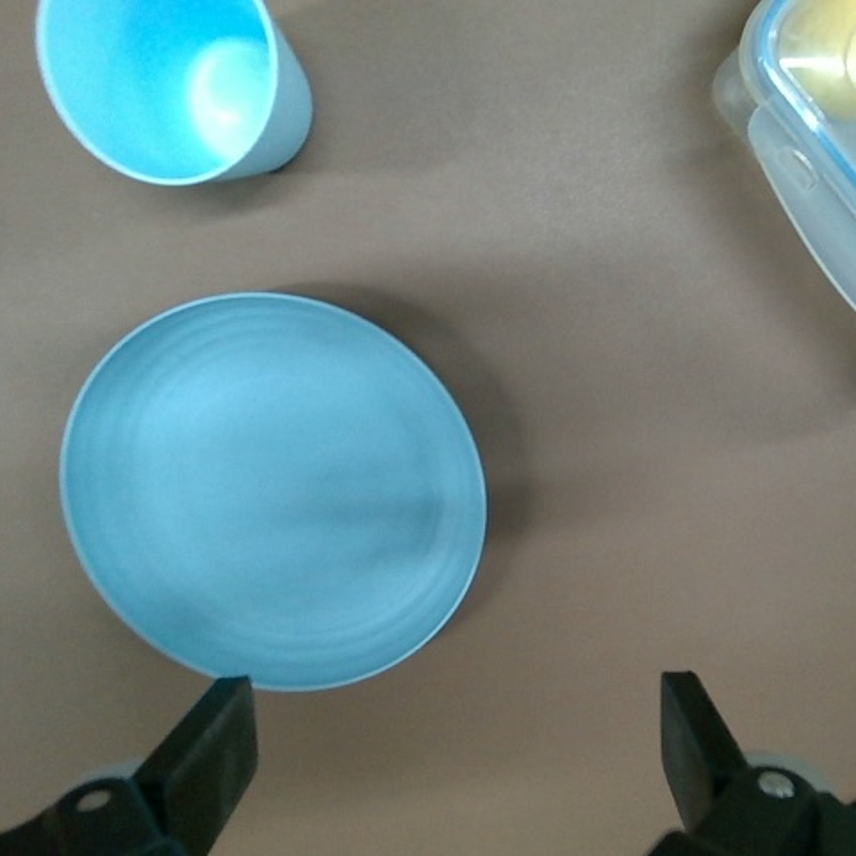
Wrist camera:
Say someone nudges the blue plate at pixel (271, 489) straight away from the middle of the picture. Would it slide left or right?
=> left
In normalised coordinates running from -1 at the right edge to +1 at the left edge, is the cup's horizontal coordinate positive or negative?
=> positive
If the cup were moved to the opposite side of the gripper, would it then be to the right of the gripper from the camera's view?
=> yes
